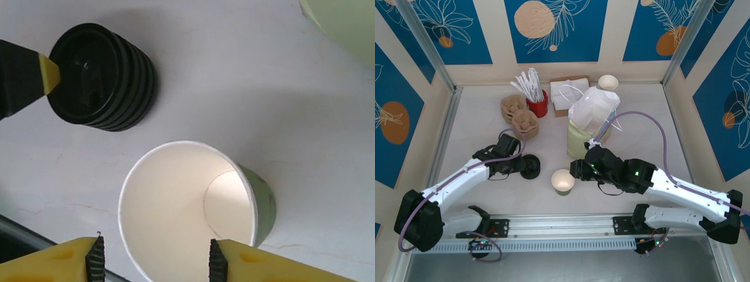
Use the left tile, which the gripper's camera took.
Compared with the jaws, is the cup at (189, 219) on the left or the right?
=> Right
How far forward along the gripper's pointing direction does the cup at (189, 219) sit relative to the gripper's fingertips? Give it in cm.
=> 14.9 centimeters
